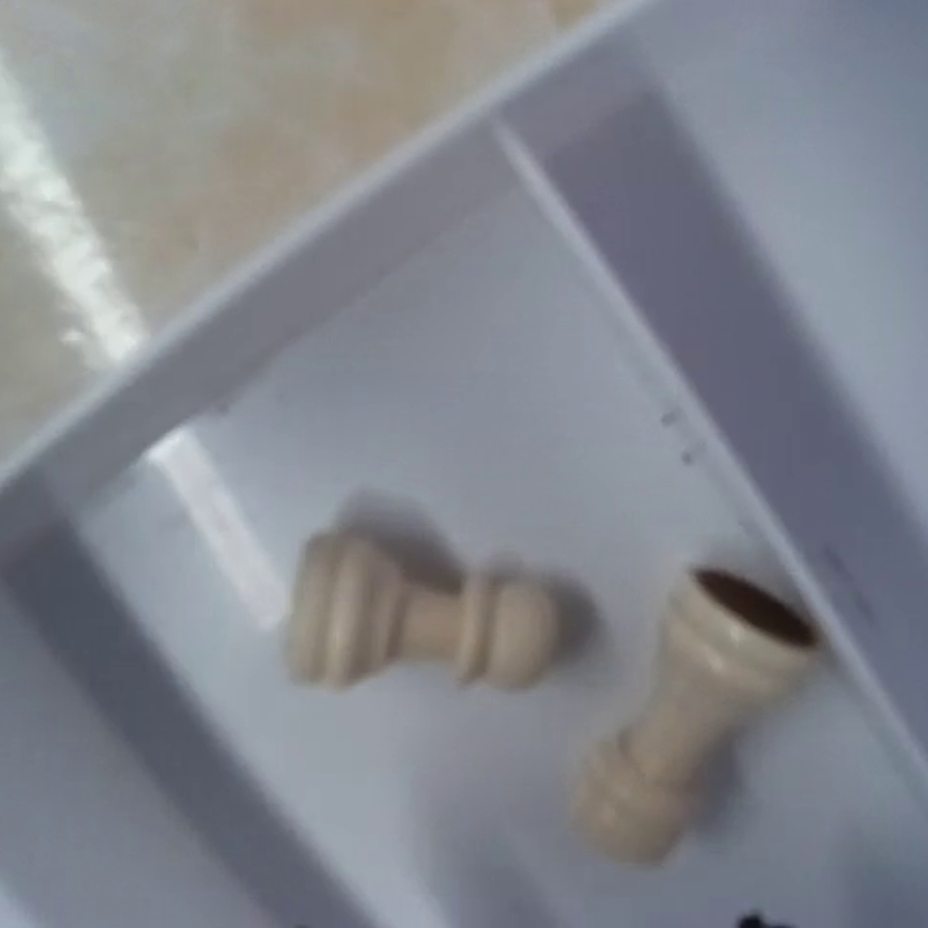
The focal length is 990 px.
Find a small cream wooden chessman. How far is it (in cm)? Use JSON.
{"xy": [739, 648], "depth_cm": 9.8}
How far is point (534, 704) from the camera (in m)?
0.114
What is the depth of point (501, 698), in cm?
11.4
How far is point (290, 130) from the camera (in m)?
0.107
